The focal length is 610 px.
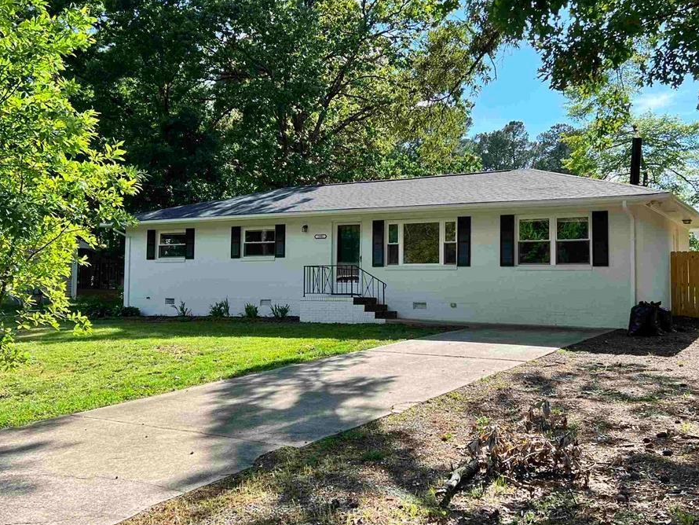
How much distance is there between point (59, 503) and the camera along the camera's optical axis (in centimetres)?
371

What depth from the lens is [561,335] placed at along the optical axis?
11.8 metres

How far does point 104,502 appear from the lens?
3701mm

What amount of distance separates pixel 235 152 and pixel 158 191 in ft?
13.0

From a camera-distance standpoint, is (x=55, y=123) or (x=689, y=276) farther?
(x=689, y=276)

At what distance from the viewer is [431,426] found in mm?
5202

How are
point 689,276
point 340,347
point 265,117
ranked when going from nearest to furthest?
point 340,347 < point 689,276 < point 265,117

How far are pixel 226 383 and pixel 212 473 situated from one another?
3.35 metres

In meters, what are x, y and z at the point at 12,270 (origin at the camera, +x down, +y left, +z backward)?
(0.08, 3.64, -6.69)

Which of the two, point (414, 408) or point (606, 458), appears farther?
point (414, 408)

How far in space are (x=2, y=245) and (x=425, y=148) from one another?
1089 centimetres

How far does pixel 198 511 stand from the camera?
11.5 feet

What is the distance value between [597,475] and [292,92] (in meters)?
22.7

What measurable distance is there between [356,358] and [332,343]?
1.92 meters

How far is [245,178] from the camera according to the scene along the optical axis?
28.0 meters

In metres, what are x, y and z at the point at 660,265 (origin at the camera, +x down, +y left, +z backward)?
(0.06, -7.67, -14.84)

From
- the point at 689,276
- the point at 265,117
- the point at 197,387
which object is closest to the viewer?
the point at 197,387

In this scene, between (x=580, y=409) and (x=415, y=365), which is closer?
(x=580, y=409)

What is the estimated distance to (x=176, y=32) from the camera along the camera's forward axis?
24782 mm

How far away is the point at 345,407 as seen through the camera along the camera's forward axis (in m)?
6.04

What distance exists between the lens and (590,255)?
1335 centimetres

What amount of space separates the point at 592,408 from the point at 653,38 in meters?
5.09

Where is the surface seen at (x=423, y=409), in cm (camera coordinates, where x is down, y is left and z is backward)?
(139, -70, -579)
